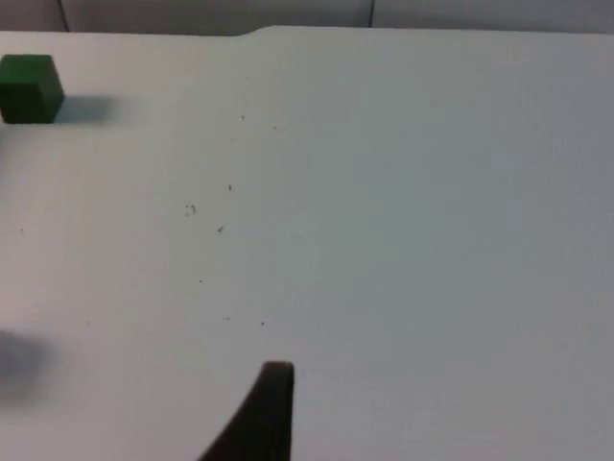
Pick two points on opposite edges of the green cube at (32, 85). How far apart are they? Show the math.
Real span ≈ 7.0 cm
Endpoints: (32, 54), (32, 123)
Span in the image = 123 - 54 = 69 px
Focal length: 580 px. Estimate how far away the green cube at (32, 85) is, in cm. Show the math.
Distance = focal length × real span / span in the image = 580 × 7.0 / 69 = 58.8 cm
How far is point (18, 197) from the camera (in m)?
0.538
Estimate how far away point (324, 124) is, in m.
0.619
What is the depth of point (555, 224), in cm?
53.1
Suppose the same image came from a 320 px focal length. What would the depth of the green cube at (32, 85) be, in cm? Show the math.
Distance = focal length × real span / span in the image = 320 × 7.0 / 69 = 32.5 cm
